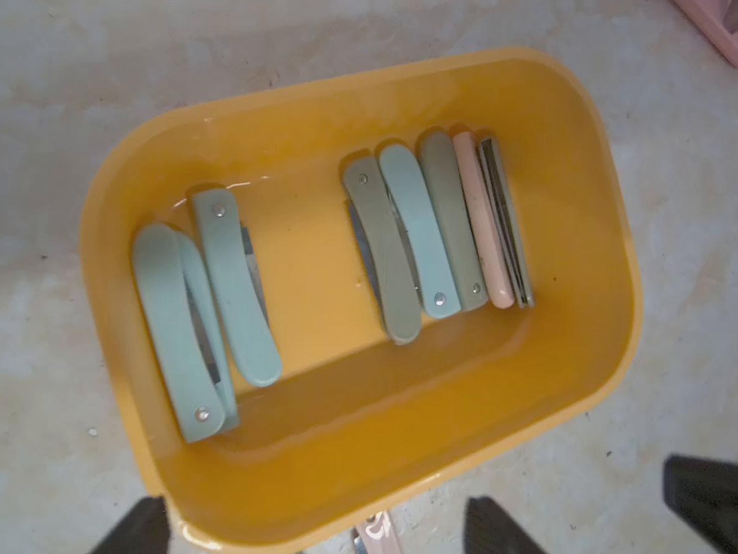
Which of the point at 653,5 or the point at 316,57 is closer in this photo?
the point at 316,57

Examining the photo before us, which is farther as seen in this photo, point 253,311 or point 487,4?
point 487,4

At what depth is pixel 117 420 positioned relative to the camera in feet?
0.626

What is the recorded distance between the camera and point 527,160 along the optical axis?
23.9 centimetres

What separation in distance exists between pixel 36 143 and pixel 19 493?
15.4 centimetres

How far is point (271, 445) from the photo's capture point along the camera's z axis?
0.216 meters

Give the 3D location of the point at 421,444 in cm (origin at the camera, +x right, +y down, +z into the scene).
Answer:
(2.2, 7.3, 20.8)

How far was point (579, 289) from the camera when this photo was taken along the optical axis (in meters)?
0.241

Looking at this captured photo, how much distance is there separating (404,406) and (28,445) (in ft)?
0.616

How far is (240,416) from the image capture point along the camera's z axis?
0.210m

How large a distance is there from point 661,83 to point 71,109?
39.0 cm

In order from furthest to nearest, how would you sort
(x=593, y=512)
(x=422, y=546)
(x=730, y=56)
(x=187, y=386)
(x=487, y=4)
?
1. (x=730, y=56)
2. (x=593, y=512)
3. (x=487, y=4)
4. (x=422, y=546)
5. (x=187, y=386)

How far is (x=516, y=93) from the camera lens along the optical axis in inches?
8.74

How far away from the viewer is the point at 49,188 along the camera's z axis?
0.177 m

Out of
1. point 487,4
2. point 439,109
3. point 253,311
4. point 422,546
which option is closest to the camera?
point 253,311

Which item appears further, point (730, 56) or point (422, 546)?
point (730, 56)

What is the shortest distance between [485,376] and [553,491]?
10.0 cm

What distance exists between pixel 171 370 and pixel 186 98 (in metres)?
0.129

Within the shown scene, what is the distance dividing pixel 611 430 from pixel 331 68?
0.286m

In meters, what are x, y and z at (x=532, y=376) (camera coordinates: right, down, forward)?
(0.081, 0.048, 0.239)

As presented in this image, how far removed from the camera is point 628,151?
32.8 cm

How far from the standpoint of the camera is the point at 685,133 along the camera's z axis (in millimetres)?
351

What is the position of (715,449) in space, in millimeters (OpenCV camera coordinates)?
(246, 116, 361)
